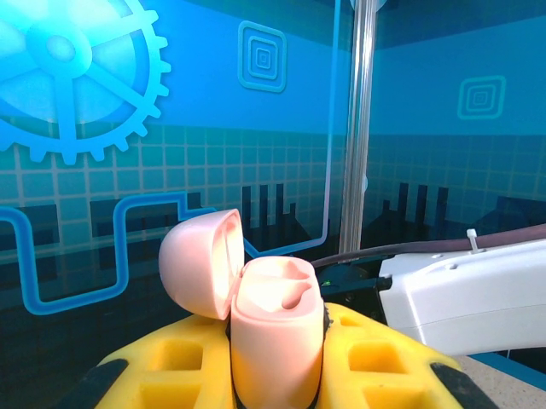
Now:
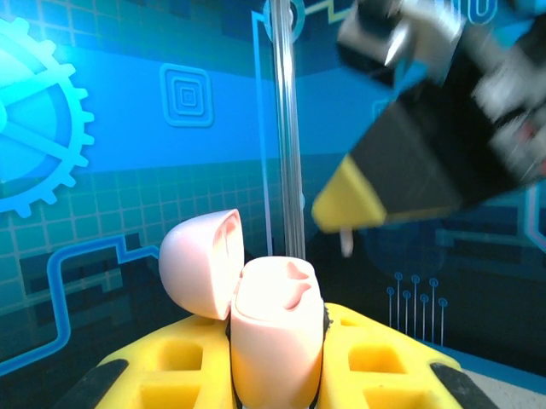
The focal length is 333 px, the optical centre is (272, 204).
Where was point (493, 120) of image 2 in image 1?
out of view
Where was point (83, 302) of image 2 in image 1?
[142, 253]
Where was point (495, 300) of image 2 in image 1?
out of view
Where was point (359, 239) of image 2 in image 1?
[423, 229]
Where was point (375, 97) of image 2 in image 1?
[465, 75]
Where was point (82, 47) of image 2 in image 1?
out of view
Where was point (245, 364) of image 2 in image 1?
on the gripper
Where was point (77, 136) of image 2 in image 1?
[153, 86]
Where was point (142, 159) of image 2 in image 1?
[211, 118]
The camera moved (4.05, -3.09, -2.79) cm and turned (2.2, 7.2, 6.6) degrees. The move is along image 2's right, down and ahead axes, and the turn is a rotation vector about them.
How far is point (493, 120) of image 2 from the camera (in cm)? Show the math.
Same point in image 1: out of view, so can't triangulate
Depth ~ 13.1 cm
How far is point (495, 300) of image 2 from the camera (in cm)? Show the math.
Same point in image 1: out of view, so can't triangulate
Depth ~ 61.1 cm
